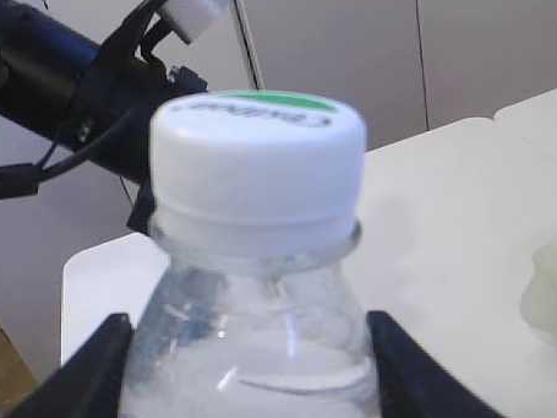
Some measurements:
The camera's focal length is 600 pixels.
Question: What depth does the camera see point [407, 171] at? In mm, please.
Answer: 790mm

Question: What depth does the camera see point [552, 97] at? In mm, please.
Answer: 864mm

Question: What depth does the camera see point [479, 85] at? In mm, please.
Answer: 1494mm

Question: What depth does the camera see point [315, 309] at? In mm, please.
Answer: 97mm

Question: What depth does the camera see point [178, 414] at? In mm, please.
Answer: 97mm

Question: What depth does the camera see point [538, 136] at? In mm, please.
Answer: 787mm

